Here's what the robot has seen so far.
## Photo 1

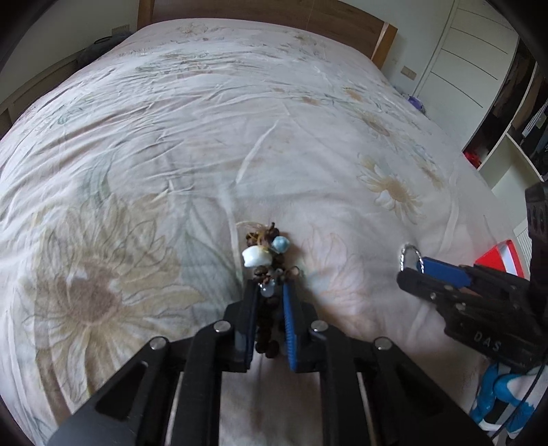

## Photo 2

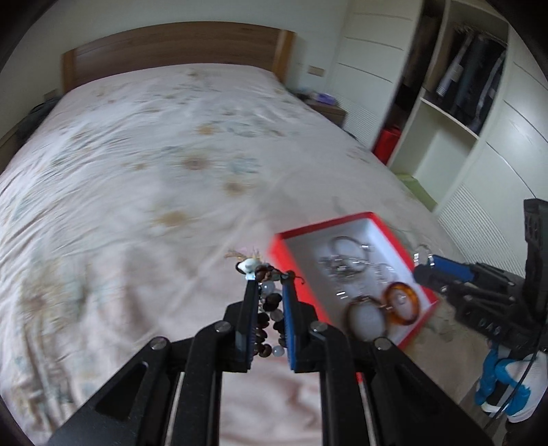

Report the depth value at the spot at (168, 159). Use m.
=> 0.386 m
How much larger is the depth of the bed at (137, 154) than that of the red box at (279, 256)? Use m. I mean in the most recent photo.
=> 0.124 m
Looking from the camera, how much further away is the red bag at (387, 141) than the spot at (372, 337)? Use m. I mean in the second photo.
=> 1.097 m
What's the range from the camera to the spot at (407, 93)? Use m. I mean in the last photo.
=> 1.019 m
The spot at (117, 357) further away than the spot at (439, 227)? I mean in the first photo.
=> Nope
